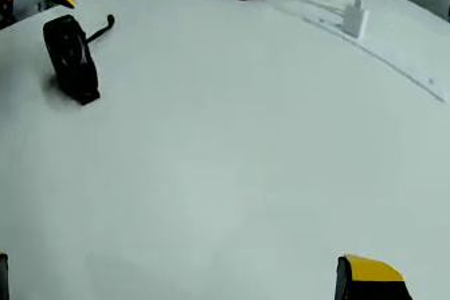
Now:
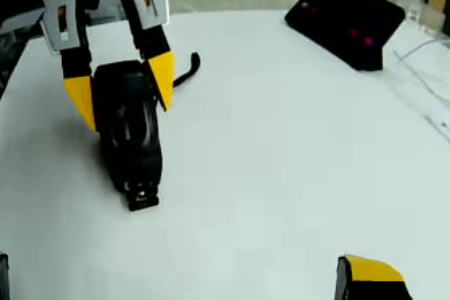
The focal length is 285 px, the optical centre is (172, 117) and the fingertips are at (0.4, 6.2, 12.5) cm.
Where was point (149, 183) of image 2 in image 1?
[90, 85]
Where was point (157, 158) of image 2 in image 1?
[93, 68]
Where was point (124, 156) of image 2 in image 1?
[71, 72]
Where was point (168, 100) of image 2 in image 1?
[91, 45]
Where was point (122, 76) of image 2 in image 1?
[61, 22]
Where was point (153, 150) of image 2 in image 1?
[89, 64]
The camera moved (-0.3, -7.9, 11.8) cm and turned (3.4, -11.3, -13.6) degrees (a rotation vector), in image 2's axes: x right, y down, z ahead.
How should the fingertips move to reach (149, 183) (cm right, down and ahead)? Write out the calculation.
In image 1: (90, 85)
Lens distortion: small
Corrected for the turn = (90, 85) rotated by (-3.4, 11.3, 13.6) degrees = (155, 92)
Parallax in y = 92 - 183 = -91 px
Pixels from centre = 92 - 117 = -25 px
Depth = (focal length * move down - pixels from centre * move ahead) / parallax = (285 * (-7.9) - (-25) * 11.8) / (-91) = (-2251.5 - (-295)) / (-91) = -1956.5 / (-91) = 21.5 cm
Right of the camera = (x - centre x) * depth / focal length = (149 - 172) * 21.5 / 285 = -1.7 cm
Down from the camera = (y - centre y) * depth / focal length = (183 - 117) * 21.5 / 285 = 5.0 cm
From the fingertips = (right, down, depth) - fingertips = (-1.7, 5.0, 21.5) - (0.4, 6.2, 12.5) = (-2.1, -1.2, 9.0) cm
Between the fingers? no
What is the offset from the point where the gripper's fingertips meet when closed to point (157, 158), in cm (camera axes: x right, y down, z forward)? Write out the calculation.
In image 1: (93, 68)
Lens distortion: small
Corrected for the turn = (93, 68) rotated by (-3.4, 11.3, 13.6) degrees = (162, 76)
Parallax in y = 76 - 158 = -82 px
Pixels from centre = 76 - 117 = -41 px
Depth = (focal length * move down - pixels from centre * move ahead) / parallax = (285 * (-7.9) - (-41) * 11.8) / (-82) = (-2251.5 - (-483.8)) / (-82) = -1767.7 / (-82) = 21.6 cm
Right of the camera = (x - centre x) * depth / focal length = (157 - 172) * 21.6 / 285 = -1.1 cm
Down from the camera = (y - centre y) * depth / focal length = (158 - 117) * 21.6 / 285 = 3.1 cm
From the fingertips = (right, down, depth) - fingertips = (-1.1, 3.1, 21.6) - (0.4, 6.2, 12.5) = (-1.5, -3.1, 9.1) cm
Between the fingers? no
